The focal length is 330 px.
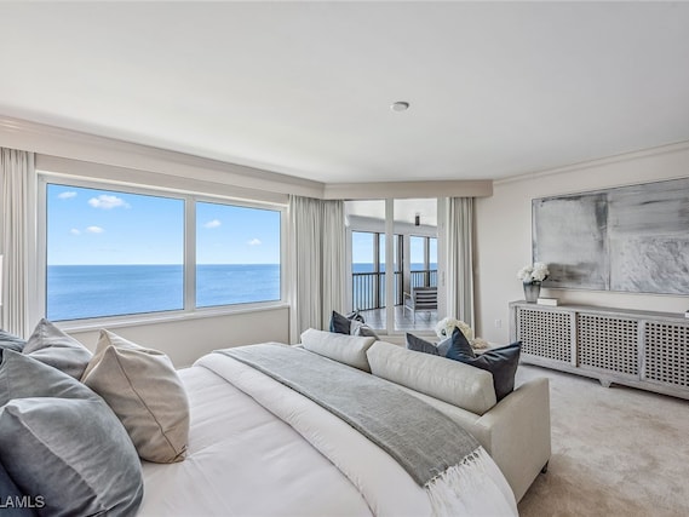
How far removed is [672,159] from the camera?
10.3 ft

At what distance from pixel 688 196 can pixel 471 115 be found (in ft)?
7.81

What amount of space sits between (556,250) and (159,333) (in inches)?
179

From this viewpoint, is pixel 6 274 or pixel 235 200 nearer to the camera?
pixel 6 274

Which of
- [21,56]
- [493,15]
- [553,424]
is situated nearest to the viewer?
[493,15]

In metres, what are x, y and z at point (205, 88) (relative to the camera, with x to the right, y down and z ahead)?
(-0.89, -1.08, 2.13)

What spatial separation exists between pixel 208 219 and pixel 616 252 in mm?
4614

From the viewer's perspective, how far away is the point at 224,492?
1.01 m

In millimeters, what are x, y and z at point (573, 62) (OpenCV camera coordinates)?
(1269, -1086, 1820)

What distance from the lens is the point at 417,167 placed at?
3901 mm

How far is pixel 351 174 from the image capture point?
13.9 ft

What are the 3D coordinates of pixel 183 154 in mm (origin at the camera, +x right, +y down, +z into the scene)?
(-1661, -1075, 3451)

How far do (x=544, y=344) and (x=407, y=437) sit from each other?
3.16 meters

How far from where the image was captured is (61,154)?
111 inches

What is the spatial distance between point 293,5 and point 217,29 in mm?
417

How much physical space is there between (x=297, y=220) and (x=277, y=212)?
360 mm

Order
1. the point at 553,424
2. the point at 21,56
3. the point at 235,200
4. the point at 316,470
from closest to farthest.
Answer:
the point at 316,470 < the point at 21,56 < the point at 553,424 < the point at 235,200

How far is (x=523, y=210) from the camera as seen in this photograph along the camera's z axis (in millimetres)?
4235

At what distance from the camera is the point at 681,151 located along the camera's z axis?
310cm

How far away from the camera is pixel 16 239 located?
2736mm

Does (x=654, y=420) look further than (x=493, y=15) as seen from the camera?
Yes

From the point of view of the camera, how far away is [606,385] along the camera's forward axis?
10.6 feet
